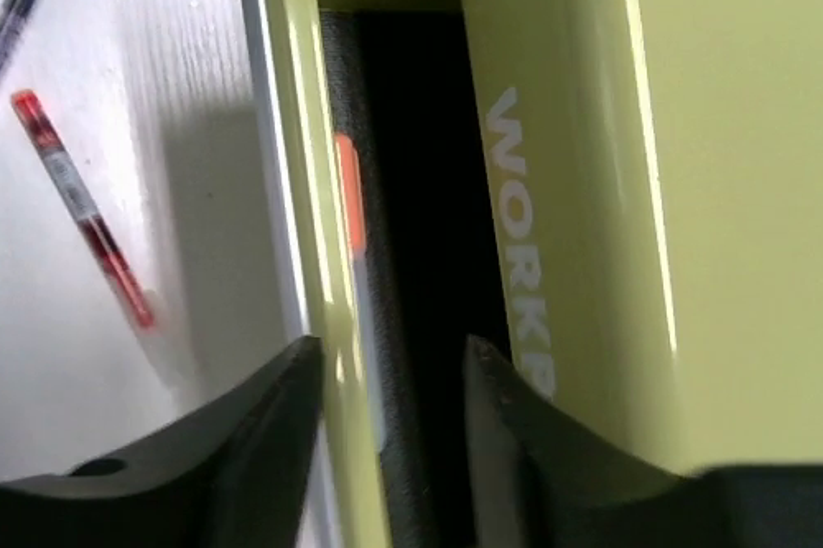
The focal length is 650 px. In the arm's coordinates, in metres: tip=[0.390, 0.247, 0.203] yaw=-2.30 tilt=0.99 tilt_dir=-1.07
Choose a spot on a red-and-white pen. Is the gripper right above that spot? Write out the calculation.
Red-and-white pen: pixel (30, 111)
Spot straight below the gripper: (233, 320)
Gap right in the picture ≈ -0.087 m
Gap up in the picture ≈ 0.090 m
Picture right, in the arm's axes = (cos(yaw), sin(yaw)) = (cos(-2.30), sin(-2.30)) = (-0.666, -0.746)
Picture up, in the arm's axes = (-sin(yaw), cos(yaw)) = (0.746, -0.666)
Move = gap right × picture right + gap up × picture up = -0.087 × (-0.666, -0.746) + 0.090 × (0.746, -0.666) = (0.125, 0.005) m
Target = tip + move = (0.390, 0.247) + (0.125, 0.005) = (0.515, 0.252) m
Length of the move = √(0.125² + 0.005²) = 0.125 m
Lined up (within 0.02 m)? 0.125 ≥ 0.02, so no
